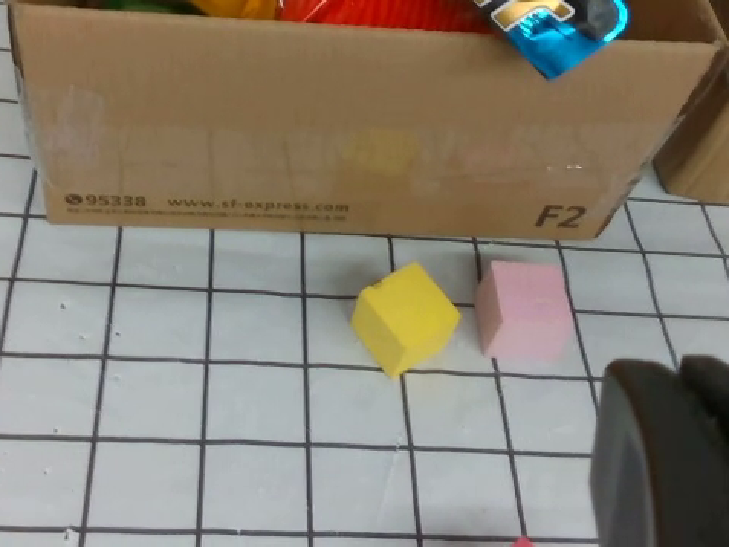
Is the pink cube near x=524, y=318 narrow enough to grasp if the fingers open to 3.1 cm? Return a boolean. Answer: False
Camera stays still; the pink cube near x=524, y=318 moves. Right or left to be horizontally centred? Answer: left
